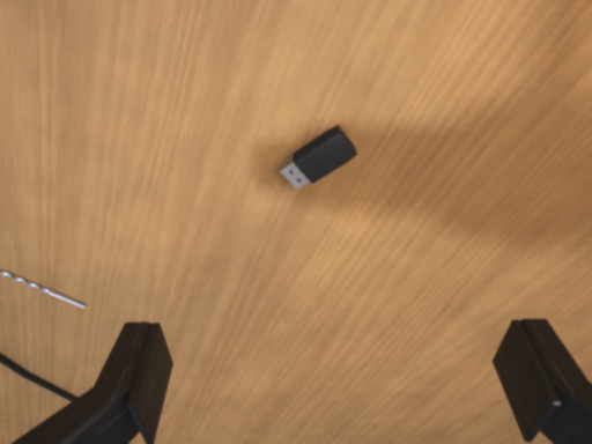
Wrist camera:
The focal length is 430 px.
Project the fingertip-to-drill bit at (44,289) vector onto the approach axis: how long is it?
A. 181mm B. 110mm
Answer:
B. 110mm
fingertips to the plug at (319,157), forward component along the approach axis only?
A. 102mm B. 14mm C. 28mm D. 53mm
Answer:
A. 102mm
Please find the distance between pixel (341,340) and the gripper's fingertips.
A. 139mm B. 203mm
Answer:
B. 203mm
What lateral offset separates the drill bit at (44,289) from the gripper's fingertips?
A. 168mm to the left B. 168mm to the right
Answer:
A. 168mm to the left
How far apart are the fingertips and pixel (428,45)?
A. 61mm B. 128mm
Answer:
B. 128mm
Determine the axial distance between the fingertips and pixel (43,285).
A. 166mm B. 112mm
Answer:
B. 112mm
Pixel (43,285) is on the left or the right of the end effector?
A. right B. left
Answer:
B. left
